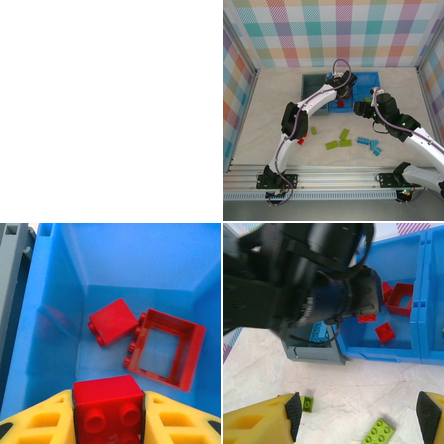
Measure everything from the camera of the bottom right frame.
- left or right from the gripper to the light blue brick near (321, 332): Left.
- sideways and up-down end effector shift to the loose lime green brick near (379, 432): Right by 3.8 cm, down by 20.6 cm.
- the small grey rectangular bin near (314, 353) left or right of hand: Left.
